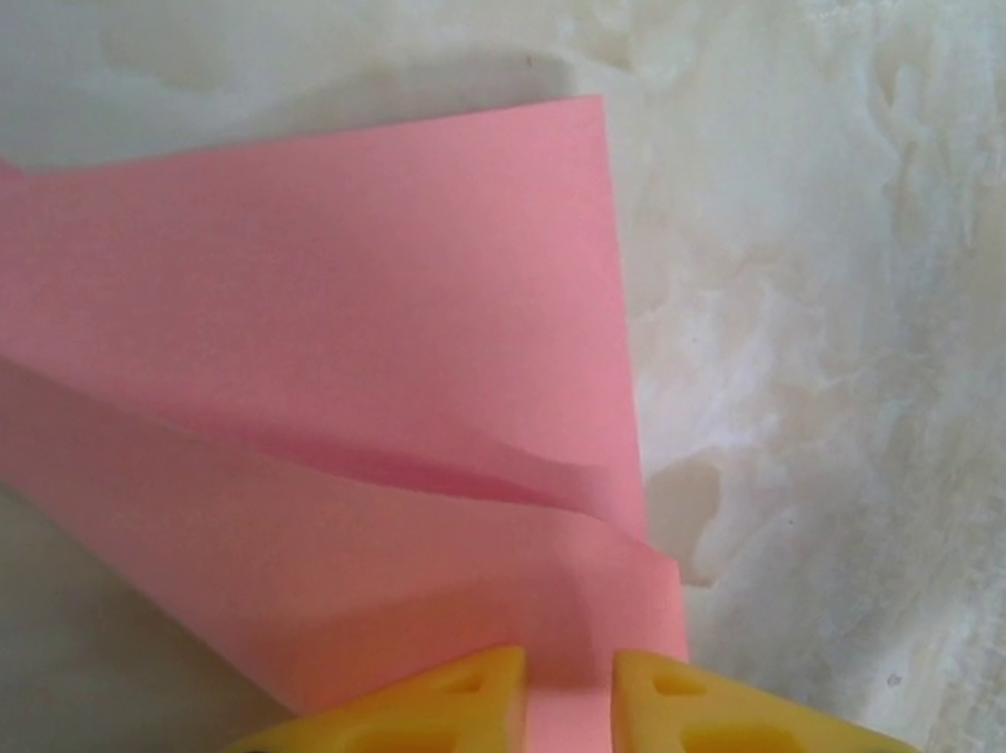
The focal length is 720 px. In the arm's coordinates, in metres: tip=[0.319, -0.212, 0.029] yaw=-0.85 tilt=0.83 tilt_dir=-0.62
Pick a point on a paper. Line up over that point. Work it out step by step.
Paper: pixel (313, 374)
Where the gripper would land: (530, 657)
Error right in the picture ≈ -0.025 m
Error up in the picture ≈ 0.043 m
Picture right, in the arm's axes = (cos(yaw), sin(yaw)) = (cos(-0.85), sin(-0.85)) = (0.660, -0.751)
Picture up, in the arm's axes = (-sin(yaw), cos(yaw)) = (0.751, 0.660)
Move = error right × picture right + error up × picture up = -0.025 × (0.660, -0.751) + 0.043 × (0.751, 0.660) = (0.016, 0.047) m
New position = tip + move = (0.319, -0.212) + (0.016, 0.047) = (0.335, -0.165) m
Length of the move = √(0.016² + 0.047²) = 0.050 m
Already lined up (within 0.02 m)? 0.050 ≥ 0.02, so no
